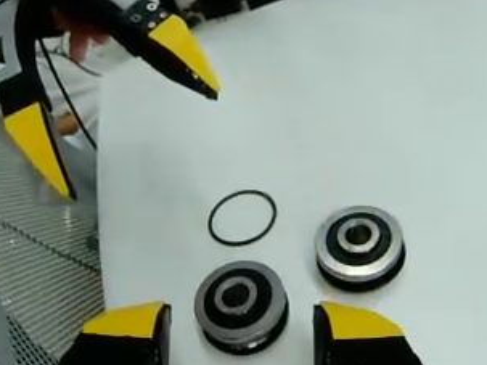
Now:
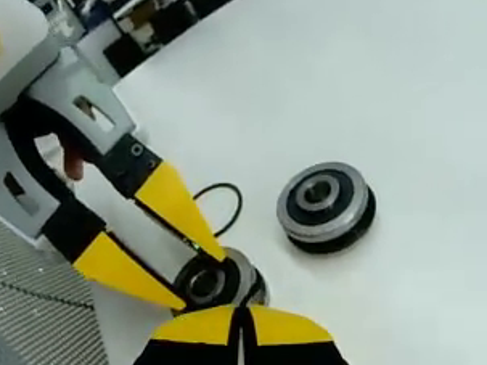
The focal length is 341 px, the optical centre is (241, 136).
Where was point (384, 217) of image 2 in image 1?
[408, 271]
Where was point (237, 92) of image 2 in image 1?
[285, 99]
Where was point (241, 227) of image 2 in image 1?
[273, 242]
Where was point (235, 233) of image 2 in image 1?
[266, 247]
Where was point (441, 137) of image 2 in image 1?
[473, 208]
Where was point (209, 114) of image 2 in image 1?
[254, 115]
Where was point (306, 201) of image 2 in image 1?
[345, 240]
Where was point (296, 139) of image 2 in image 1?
[339, 168]
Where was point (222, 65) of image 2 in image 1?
[274, 65]
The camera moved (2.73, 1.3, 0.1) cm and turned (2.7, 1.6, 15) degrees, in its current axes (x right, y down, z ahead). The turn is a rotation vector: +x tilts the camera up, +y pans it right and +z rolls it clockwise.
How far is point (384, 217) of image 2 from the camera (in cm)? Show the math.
Match in image 1: (408, 271)
Lens distortion: too large to triangulate
Depth by eye ≈ 14.0 cm
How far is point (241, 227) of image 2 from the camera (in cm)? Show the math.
Match in image 1: (273, 242)
Lens distortion: small
Without the rotation = (273, 242) rotated by (-2.7, -1.6, -15) degrees = (293, 248)
Parallax in x = 293 − 241 = 52 px
Pixels from centre = 293 − 241 = 52 px
Depth = (focal length × move right − pixels from centre × move ahead) ÷ parallax = (341 × 2.73 − 52 × 0.1) ÷ 52 = (930.93 − 5.2) ÷ 52 = 925.73 ÷ 52 = 17.8 cm
